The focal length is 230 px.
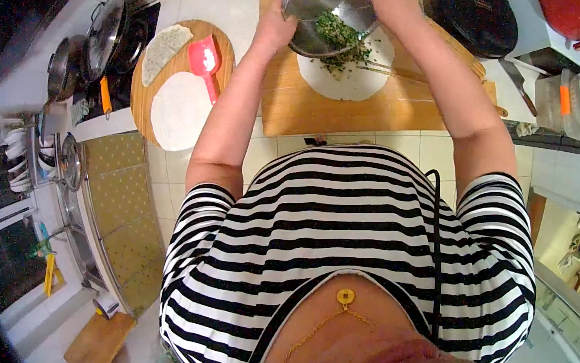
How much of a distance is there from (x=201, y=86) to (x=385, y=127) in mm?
547

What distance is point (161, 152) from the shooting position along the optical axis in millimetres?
1495

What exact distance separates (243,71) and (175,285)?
0.304 m

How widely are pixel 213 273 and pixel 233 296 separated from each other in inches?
1.25

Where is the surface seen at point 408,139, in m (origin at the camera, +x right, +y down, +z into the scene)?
(0.728, -0.252, 1.263)

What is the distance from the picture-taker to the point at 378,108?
1.821 ft

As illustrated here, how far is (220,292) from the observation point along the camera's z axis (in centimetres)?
18.1

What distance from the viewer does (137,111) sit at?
661 millimetres

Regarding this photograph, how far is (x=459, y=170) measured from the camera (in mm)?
263

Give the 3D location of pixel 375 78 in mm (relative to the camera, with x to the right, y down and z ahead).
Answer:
(221, -273, 532)

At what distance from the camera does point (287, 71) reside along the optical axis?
0.572 metres

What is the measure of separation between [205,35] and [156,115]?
0.306 meters

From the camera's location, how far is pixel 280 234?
21.5cm

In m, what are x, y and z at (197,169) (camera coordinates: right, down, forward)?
(-0.145, -0.017, 0.337)

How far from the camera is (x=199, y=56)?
59.3cm

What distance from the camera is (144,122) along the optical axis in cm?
66.8

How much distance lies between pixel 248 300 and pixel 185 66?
69.7cm

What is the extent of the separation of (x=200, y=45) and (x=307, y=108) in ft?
1.330
